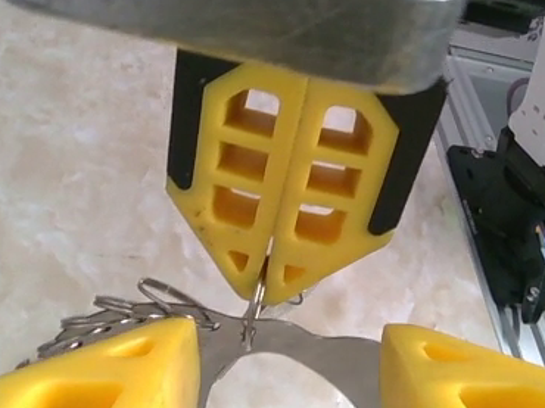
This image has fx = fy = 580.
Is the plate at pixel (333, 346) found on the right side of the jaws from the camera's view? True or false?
True
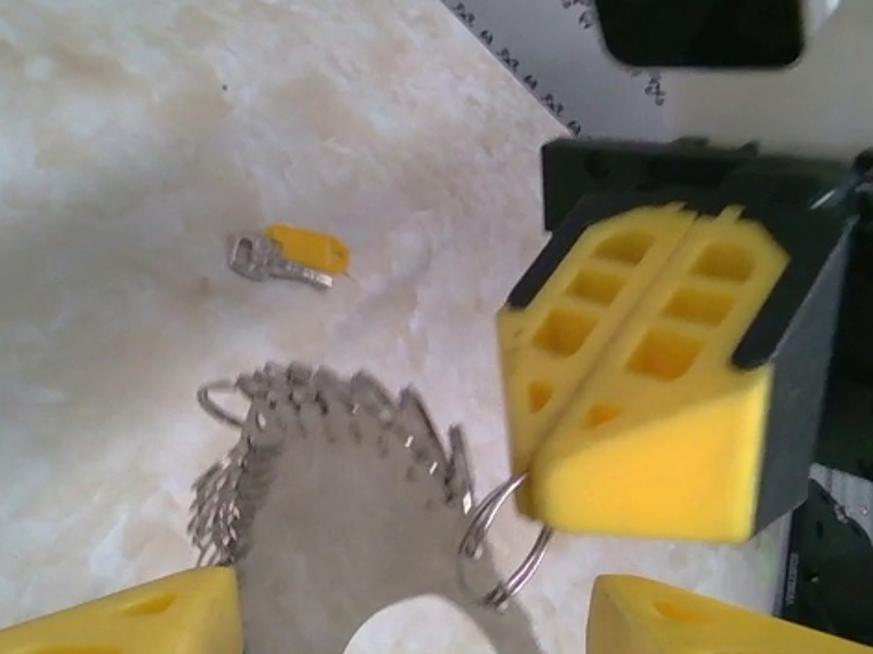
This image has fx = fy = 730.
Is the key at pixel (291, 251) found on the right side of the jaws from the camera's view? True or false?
False
